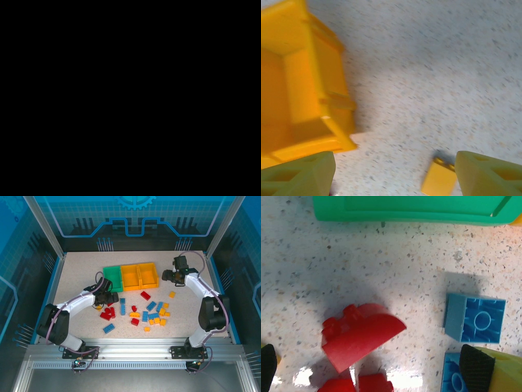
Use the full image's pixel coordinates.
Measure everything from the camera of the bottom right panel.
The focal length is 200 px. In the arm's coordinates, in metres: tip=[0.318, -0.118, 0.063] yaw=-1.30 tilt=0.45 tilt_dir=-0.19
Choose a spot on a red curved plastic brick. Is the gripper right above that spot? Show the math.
Red curved plastic brick: at (357, 339)
Spot straight below the gripper: (359, 338)
Error right in the image ≈ -0.001 m
Error up in the image ≈ 0.000 m
Image right, in the arm's axes = (cos(yaw), sin(yaw)) = (cos(-1.30), sin(-1.30)) = (0.267, -0.964)
Image up, in the arm's axes = (-sin(yaw), cos(yaw)) = (0.964, 0.267)
Move = error right · image right + error up · image up = -0.001 · (0.267, -0.964) + 0.000 · (0.964, 0.267) = (0.000, 0.001) m
Target = tip + move = (0.318, -0.118) + (0.000, 0.001) = (0.318, -0.117) m
Length of the move = √(0.000² + 0.001²) = 0.001 m
Lined up (within 0.02 m)? 0.001 < 0.02, so yes
